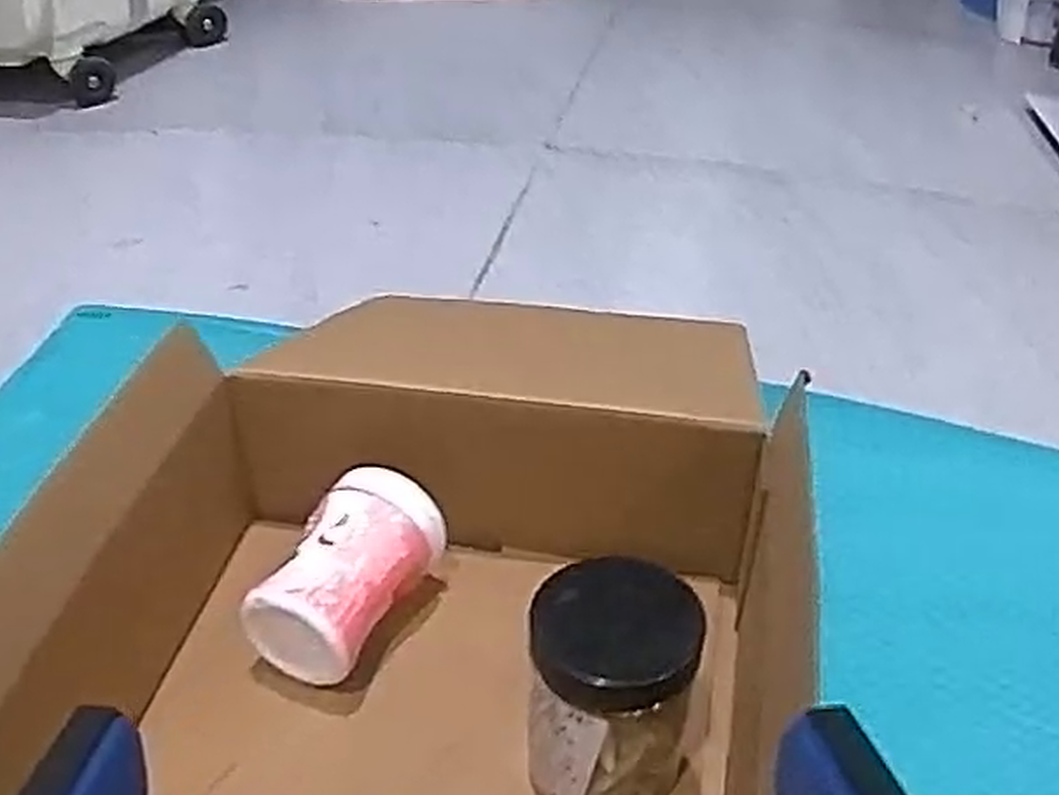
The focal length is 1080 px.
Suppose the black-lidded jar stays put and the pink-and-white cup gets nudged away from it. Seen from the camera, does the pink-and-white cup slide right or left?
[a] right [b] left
b
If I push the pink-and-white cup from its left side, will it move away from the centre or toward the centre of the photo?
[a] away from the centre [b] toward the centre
b
